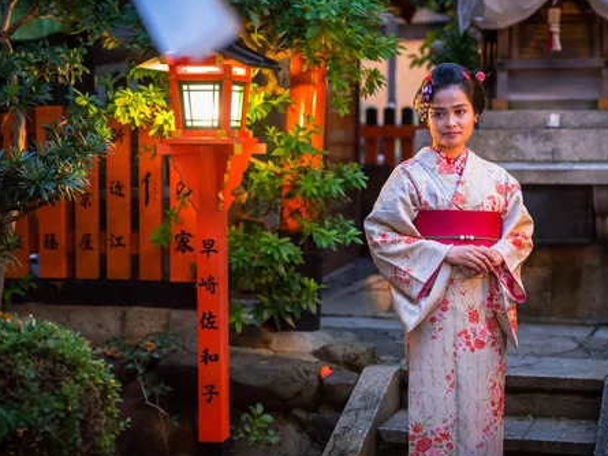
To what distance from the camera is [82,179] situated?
23.4 ft

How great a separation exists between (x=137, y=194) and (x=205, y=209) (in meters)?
2.47

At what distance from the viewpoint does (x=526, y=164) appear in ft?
33.5

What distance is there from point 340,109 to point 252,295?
1.71 metres

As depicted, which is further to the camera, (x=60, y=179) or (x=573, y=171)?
(x=573, y=171)

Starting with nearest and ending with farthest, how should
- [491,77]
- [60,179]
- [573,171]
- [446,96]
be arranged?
1. [446,96]
2. [60,179]
3. [573,171]
4. [491,77]

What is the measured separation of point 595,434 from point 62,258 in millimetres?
4472

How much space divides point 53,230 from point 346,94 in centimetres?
283

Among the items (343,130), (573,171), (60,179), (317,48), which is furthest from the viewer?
(343,130)

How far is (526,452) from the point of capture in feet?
22.8

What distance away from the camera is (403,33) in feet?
68.2

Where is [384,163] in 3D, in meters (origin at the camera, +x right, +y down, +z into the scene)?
(1.16, -0.93, 15.10)

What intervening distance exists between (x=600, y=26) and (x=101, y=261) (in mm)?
5739

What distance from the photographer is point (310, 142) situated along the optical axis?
8294 millimetres

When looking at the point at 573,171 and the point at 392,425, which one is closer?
the point at 392,425

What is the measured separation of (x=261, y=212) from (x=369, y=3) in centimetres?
196

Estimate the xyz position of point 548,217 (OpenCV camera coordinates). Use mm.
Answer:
(2508, -105, 10759)

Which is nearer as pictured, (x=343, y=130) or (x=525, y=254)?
(x=525, y=254)

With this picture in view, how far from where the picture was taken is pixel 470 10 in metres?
11.2

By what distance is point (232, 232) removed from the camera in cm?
837

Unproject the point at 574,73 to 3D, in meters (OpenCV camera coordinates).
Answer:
(2.85, -1.63, 11.04)

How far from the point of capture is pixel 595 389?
7.38 m

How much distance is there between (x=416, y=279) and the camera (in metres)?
5.43
